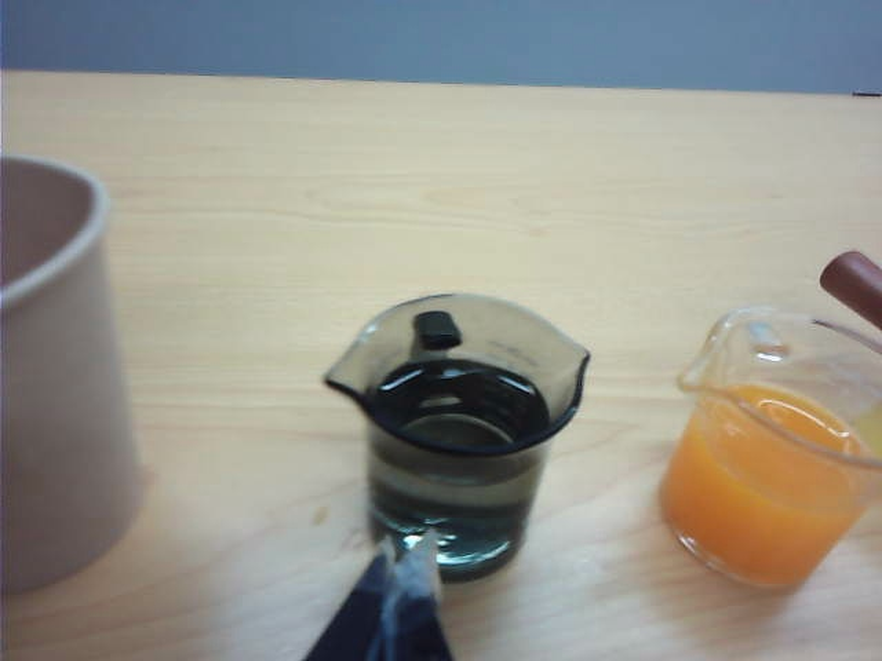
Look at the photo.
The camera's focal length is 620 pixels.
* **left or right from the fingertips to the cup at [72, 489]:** left
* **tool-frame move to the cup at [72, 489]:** 3.3 inches to the left, 1.1 inches down and 1.9 inches forward
